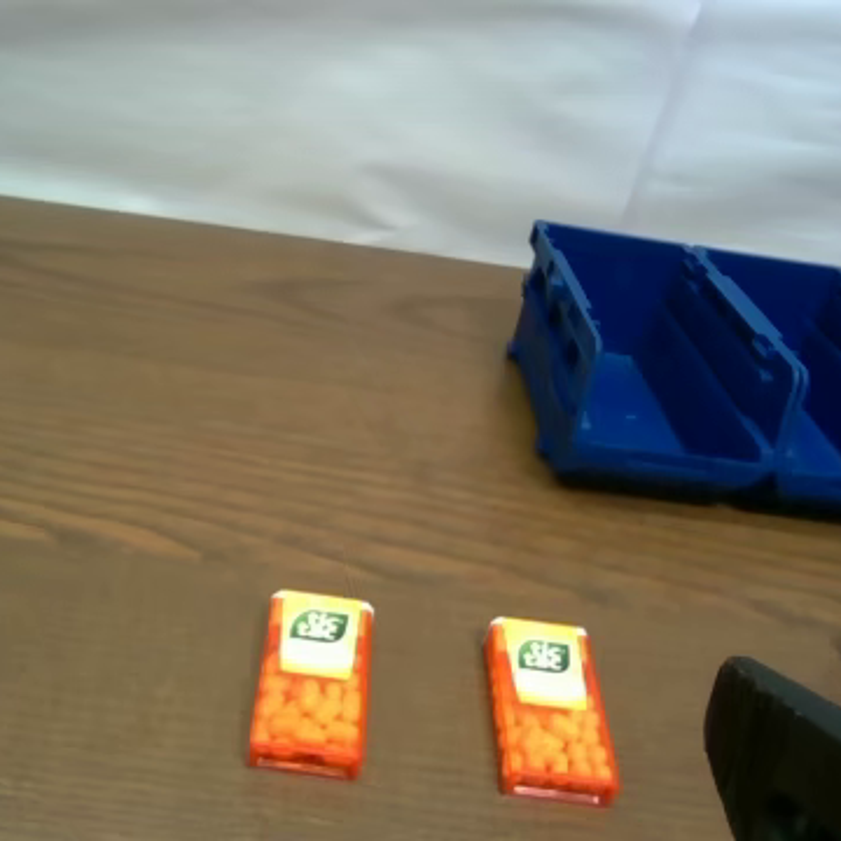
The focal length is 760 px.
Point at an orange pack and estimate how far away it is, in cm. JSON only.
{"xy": [559, 767], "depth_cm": 24.4}
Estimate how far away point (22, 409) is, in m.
0.370
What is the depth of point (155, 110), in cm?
52.7
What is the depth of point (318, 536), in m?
0.327
